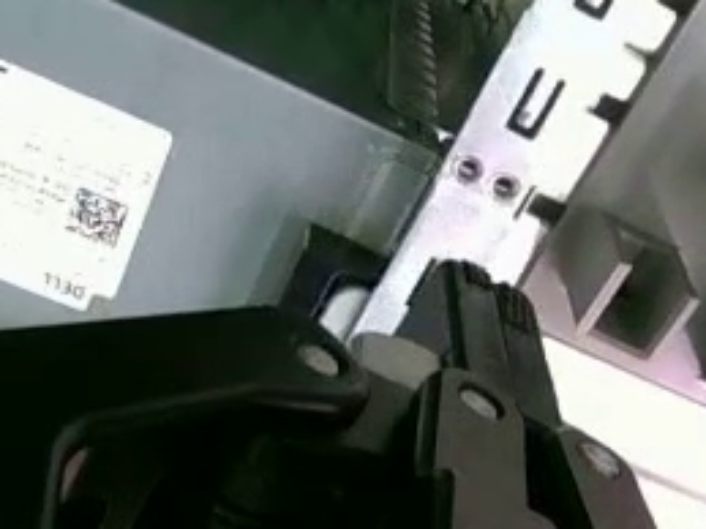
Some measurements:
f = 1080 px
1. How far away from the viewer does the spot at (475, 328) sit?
Seen from the camera, the spot at (475, 328) lies at a depth of 0.149 metres.
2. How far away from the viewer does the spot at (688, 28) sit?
Seen from the camera, the spot at (688, 28) lies at a depth of 0.342 metres.
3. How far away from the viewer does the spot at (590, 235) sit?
Seen from the camera, the spot at (590, 235) lies at a depth of 0.363 metres.
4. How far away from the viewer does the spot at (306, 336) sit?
Seen from the camera, the spot at (306, 336) lies at a depth of 0.120 metres.
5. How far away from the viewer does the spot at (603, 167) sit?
Seen from the camera, the spot at (603, 167) lies at a depth of 0.364 metres.
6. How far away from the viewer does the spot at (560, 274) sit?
Seen from the camera, the spot at (560, 274) lies at a depth of 0.378 metres.
